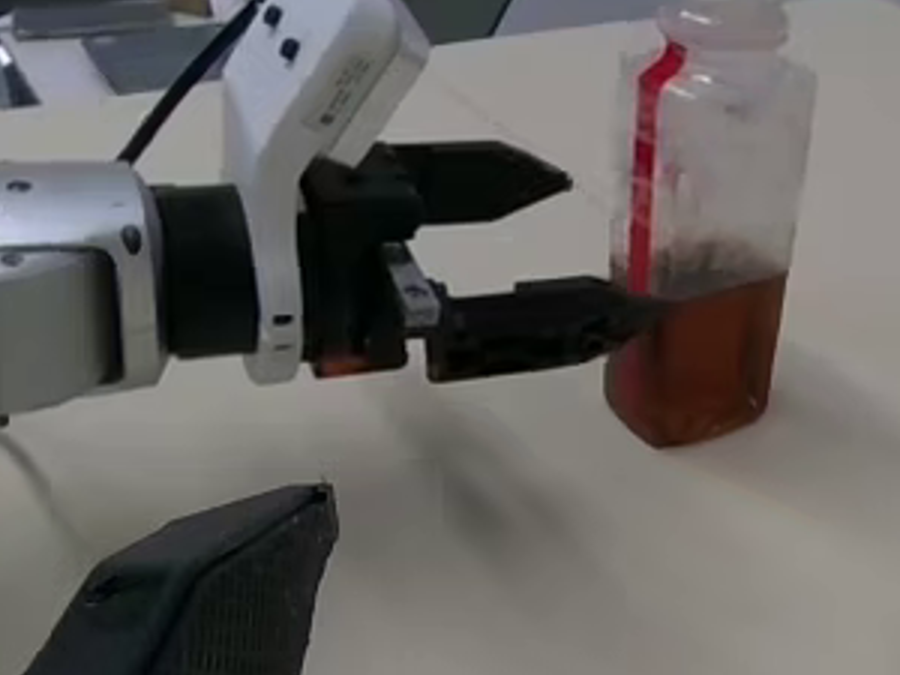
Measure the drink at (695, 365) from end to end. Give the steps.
True size: about 6.1 cm
Endpoints: (606, 395), (774, 339)
Apparent size = sqrt((774 - 606)^2 + (395 - 339)^2) = 177 px
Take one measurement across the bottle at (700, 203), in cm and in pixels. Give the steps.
True size: about 5.7 cm
Endpoints: (619, 195), (795, 213)
Apparent size = sqrt((795 - 619)^2 + (213 - 195)^2) = 177 px
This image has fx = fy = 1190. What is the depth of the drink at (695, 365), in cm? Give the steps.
Depth = focal length * true size / apparent size = 1190 * 6.1 / 177 = 41.0 cm
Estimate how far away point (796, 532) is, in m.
0.377
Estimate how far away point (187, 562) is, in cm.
7.6
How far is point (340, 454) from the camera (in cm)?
39.6
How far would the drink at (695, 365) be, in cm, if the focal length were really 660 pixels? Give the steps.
Depth = focal length * true size / apparent size = 660 * 6.1 / 177 = 22.7 cm
